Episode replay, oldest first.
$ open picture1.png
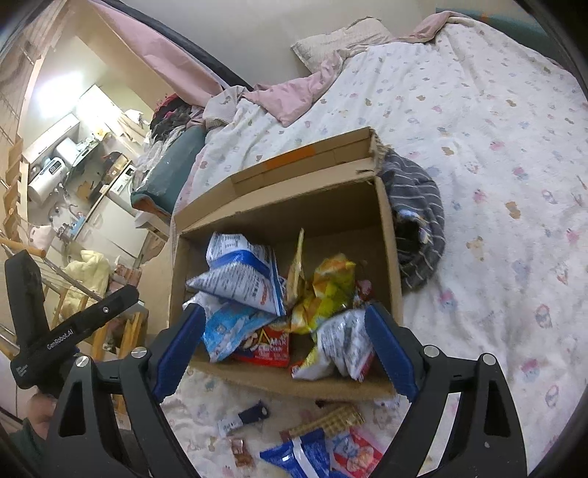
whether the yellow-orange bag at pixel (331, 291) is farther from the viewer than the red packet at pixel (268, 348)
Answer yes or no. No.
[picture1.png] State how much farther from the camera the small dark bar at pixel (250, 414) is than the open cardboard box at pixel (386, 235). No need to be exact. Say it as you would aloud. Seven centimetres.
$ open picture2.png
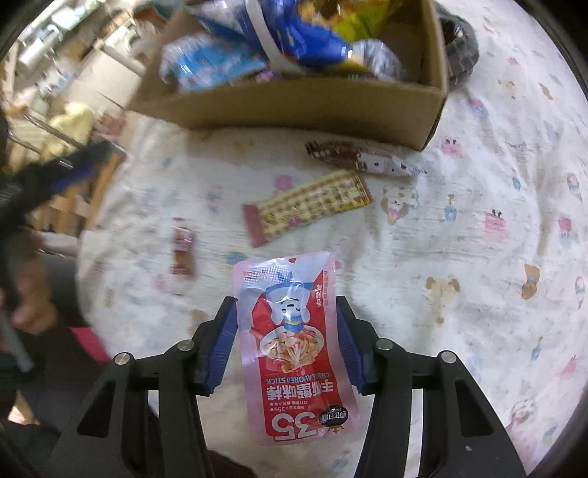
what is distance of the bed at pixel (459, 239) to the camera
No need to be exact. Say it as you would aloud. Thirteen centimetres.
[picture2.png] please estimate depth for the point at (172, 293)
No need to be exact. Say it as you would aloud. Twenty-two centimetres.
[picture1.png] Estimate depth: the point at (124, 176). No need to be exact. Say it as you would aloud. Two hundred twenty-six centimetres.
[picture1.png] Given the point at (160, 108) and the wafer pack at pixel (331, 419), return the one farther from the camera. The point at (160, 108).
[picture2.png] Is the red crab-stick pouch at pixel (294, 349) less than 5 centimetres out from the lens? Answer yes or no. No.
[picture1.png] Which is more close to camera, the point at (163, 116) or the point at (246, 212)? The point at (246, 212).
